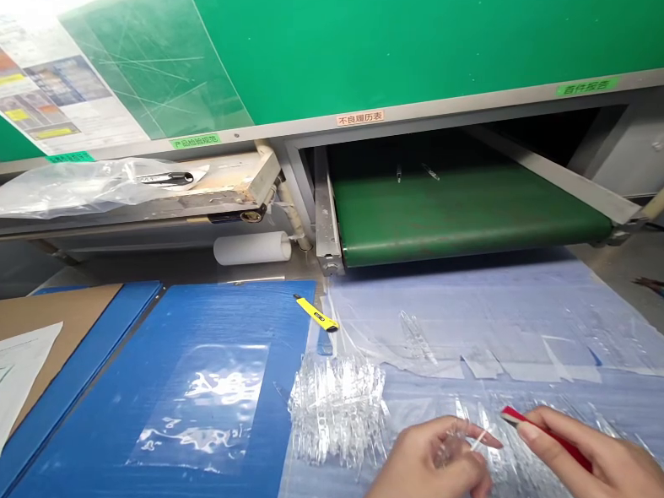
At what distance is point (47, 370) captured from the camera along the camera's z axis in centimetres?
49.6

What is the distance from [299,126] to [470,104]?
0.799ft

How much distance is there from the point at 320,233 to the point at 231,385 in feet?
1.186

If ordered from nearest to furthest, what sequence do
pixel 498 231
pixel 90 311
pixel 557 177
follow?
pixel 498 231
pixel 557 177
pixel 90 311

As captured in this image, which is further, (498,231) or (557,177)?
(557,177)

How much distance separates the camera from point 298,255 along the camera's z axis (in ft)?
2.423

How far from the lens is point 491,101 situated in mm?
352

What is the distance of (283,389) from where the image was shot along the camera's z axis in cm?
41.2

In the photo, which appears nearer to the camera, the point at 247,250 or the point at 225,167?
the point at 225,167

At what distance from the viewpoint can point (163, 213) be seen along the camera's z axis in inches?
15.03

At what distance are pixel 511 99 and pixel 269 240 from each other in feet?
1.698

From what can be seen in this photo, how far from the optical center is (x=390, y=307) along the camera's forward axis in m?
0.502

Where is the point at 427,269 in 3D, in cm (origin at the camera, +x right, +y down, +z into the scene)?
(19.5, 5.5, 56.2)

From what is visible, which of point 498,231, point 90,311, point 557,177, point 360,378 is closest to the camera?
point 360,378

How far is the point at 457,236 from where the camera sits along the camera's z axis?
45.5cm

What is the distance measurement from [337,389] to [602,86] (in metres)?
0.628

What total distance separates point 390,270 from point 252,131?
1.409ft

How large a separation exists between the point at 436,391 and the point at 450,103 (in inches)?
20.71

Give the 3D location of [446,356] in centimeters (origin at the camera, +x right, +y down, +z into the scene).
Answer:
(17.1, 21.4, 42.0)

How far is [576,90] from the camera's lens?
35.2 centimetres

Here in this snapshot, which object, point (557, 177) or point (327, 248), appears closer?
point (327, 248)

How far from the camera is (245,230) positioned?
67.8 centimetres

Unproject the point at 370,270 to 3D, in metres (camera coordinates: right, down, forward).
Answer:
(0.081, 0.061, 0.578)
